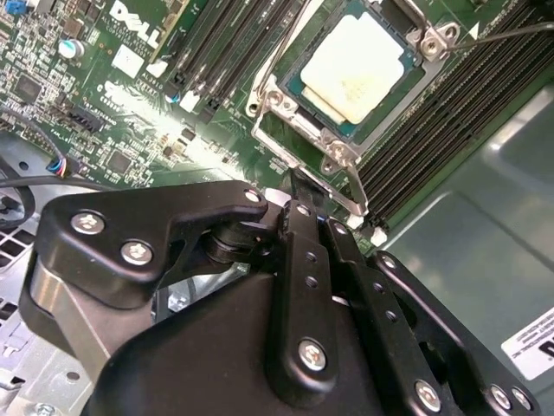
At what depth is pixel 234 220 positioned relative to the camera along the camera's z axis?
0.11 meters

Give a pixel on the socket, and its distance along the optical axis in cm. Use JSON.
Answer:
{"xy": [286, 99], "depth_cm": 18.7}

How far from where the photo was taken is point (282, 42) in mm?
177

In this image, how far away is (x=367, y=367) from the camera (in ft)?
0.24

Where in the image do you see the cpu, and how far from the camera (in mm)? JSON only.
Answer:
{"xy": [357, 63], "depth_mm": 175}

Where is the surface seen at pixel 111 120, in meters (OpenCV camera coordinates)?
(-0.094, -0.049, 0.193)

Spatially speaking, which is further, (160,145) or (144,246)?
(160,145)

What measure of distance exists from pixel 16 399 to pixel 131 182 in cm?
12.7

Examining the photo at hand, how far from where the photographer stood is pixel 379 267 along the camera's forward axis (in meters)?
0.12

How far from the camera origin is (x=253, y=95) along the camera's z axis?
188mm

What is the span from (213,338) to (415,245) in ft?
0.56

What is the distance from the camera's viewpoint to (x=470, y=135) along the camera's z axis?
19.9 centimetres

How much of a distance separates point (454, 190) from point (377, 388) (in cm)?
16.9

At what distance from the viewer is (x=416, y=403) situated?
63 mm

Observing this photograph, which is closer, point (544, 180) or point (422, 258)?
point (544, 180)

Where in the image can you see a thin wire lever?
[512, 33]

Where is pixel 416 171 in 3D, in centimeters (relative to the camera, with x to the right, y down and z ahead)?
(8.6, -2.1, 20.9)

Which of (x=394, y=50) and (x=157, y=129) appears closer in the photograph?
(x=394, y=50)

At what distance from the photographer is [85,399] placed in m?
0.17

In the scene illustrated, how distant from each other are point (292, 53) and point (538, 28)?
12.8 centimetres
